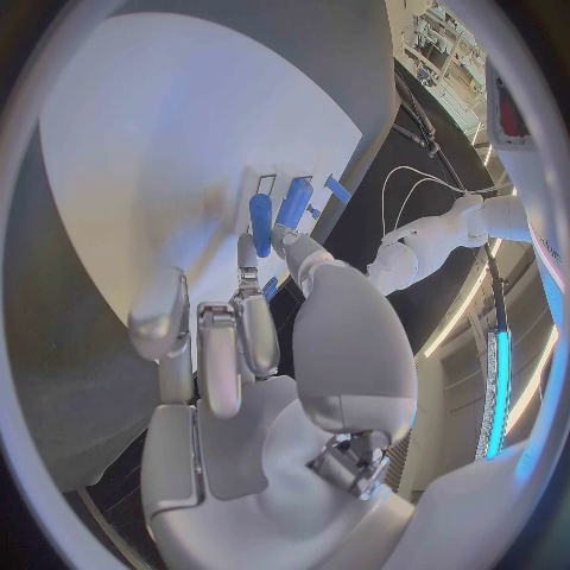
<question>Estimate the camera's range to pixel (197,213). Use centimeters. No need to be exact. Reply in plain English.</question>
<answer>Maybe 9 cm.</answer>
<question>So how far away from us is pixel (367,200) in this picture (centimeters)? No need to be exact. Reply in plain English.</question>
<answer>Roughly 63 cm from the viewpoint.</answer>
<question>what depth is pixel (255,140) at
Use centimeters. No need to be exact. Reply in plain English.</question>
<answer>9 cm, roughly.</answer>
